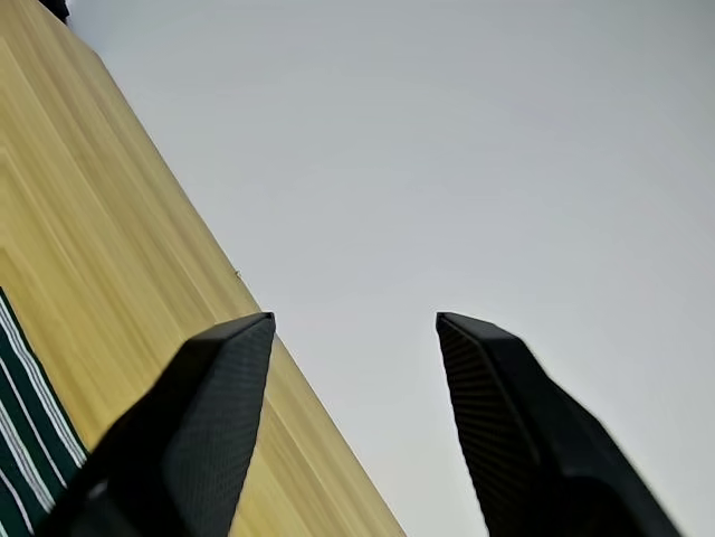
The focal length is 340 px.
In this image, the depth of point (x=127, y=204) is roughly 55.2 centimetres.
The depth of point (x=256, y=476) is 43.9 centimetres.
The camera is separated from point (x=191, y=319) by 51.8 centimetres.
Comparing point (x=332, y=424) and point (x=292, y=483), the more distant object is point (x=332, y=424).
Point (x=498, y=359) sits 6.7 centimetres from the camera.
Point (x=239, y=453) has a depth from the camera of 7.9 centimetres.
